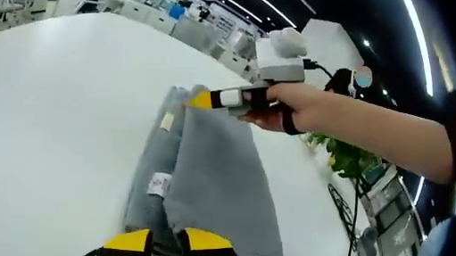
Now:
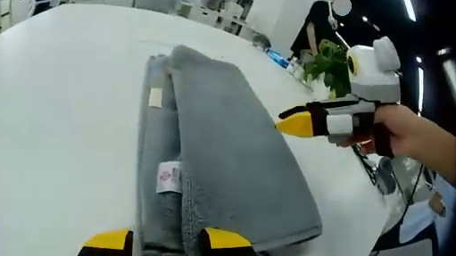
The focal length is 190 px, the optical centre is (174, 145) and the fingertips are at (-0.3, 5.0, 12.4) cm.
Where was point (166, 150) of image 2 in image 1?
[163, 164]
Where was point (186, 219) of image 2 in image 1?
[164, 220]
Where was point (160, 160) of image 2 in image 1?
[156, 170]
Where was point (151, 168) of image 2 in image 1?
[147, 174]
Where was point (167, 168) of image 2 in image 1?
[160, 177]
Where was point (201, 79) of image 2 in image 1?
[209, 118]
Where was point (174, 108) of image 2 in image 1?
[179, 134]
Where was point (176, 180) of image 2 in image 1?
[164, 188]
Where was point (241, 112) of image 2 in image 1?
[236, 154]
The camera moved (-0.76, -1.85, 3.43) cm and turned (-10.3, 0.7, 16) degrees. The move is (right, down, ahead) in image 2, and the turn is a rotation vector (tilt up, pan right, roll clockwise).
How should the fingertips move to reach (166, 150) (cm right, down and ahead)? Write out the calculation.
Same point in image 1: (163, 164)
Lens distortion: small
Corrected for the turn = (163, 164) rotated by (10.3, -0.7, -16) degrees = (162, 133)
Parallax in y = 133 - 150 = -17 px
Pixels from centre = 133 - 145 = -12 px
Depth = (focal length × move down - pixels from centre × move ahead) / parallax = (190 × (-1.85) - (-12) × 3.43) / (-17) = (-351.5 - (-41.16)) / (-17) = -310.34 / (-17) = 18.3 cm
Right of the camera = (x - centre x) × depth / focal length = (166 - 174) × 18.3 / 190 = -0.8 cm
Down from the camera = (y - centre y) × depth / focal length = (150 - 145) × 18.3 / 190 = 0.5 cm
From the fingertips = (right, down, depth) - fingertips = (-0.8, 0.5, 18.3) - (-0.3, 5.0, 12.4) = (-0.5, -4.5, 5.9) cm
Between the fingers? no
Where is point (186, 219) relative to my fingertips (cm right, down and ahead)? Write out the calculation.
Same point in image 1: (164, 220)
Lens distortion: small
Corrected for the turn = (164, 220) rotated by (10.3, -0.7, -16) degrees = (178, 183)
Parallax in y = 183 - 219 = -36 px
Pixels from centre = 183 - 145 = 38 px
Depth = (focal length × move down - pixels from centre × move ahead) / parallax = (190 × (-1.85) - 38 × 3.43) / (-36) = (-351.5 - 130.34) / (-36) = -481.84 / (-36) = 13.4 cm
Right of the camera ≈ 0.9 cm
Down from the camera ≈ 5.6 cm
From the fingertips = (right, down, depth) - fingertips = (0.9, 5.6, 13.4) - (-0.3, 5.0, 12.4) = (1.2, 0.6, 1.0) cm
Between the fingers? maybe
